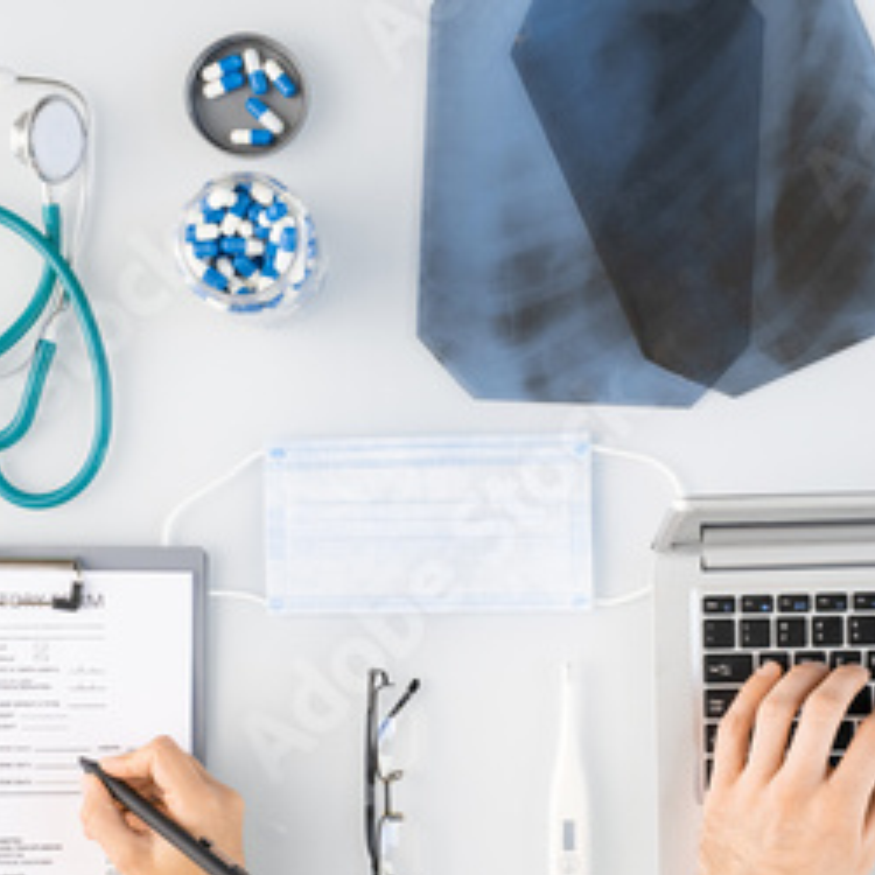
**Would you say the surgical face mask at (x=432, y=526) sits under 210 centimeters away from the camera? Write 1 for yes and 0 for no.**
1

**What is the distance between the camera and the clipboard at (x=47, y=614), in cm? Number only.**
97.0

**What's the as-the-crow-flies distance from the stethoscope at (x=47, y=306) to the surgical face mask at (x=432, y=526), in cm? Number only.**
23.6

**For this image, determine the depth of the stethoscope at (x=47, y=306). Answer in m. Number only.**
0.961

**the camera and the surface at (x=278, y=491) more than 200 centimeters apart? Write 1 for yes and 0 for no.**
0

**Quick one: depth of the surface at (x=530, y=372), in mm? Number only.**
972

